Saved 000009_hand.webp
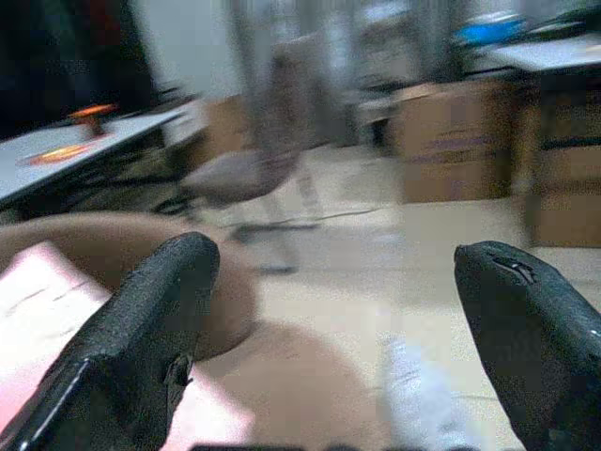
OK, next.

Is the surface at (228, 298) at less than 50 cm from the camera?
No.
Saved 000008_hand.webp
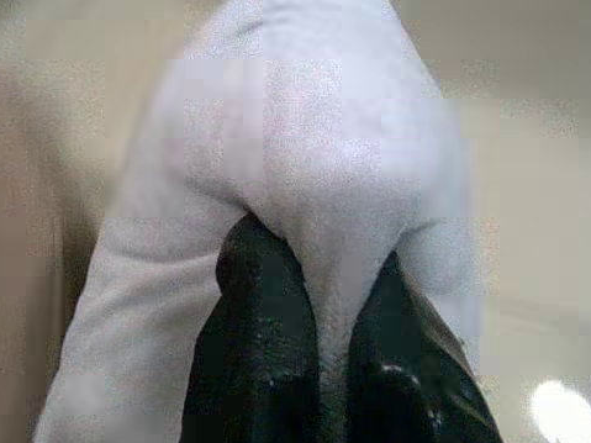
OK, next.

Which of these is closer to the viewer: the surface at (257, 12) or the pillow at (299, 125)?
The pillow at (299, 125).
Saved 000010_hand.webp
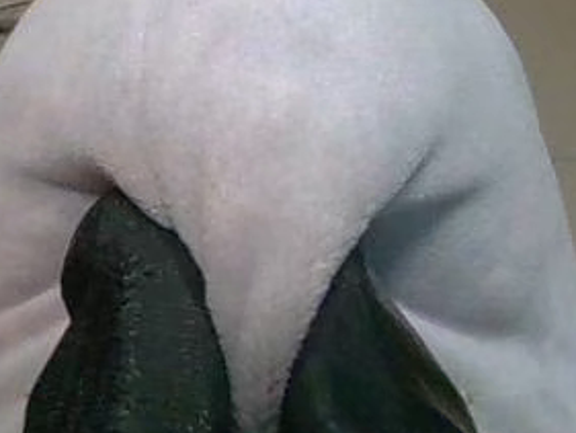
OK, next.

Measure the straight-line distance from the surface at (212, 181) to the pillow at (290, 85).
About 1.1 cm.
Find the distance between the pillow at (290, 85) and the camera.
About 7.5 cm.
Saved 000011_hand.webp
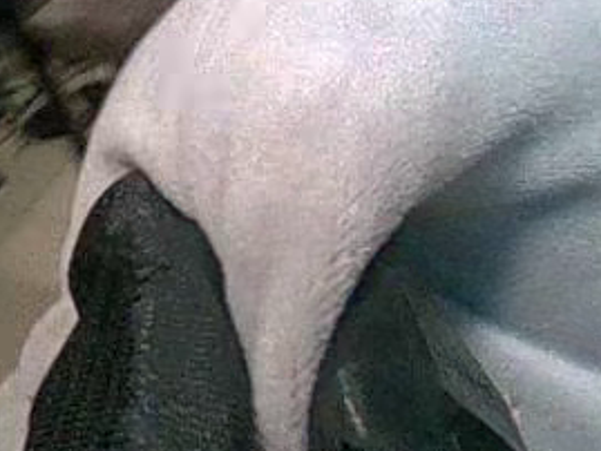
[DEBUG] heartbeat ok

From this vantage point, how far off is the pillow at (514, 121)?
About 8.0 cm.
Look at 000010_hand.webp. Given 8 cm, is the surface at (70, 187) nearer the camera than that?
No.
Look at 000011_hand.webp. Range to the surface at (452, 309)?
About 9.2 cm.
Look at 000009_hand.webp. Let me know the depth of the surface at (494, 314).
About 8.1 cm.
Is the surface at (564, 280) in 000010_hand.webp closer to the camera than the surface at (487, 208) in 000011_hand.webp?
No.
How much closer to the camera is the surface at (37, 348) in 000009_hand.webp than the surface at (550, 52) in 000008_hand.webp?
45.1 cm.
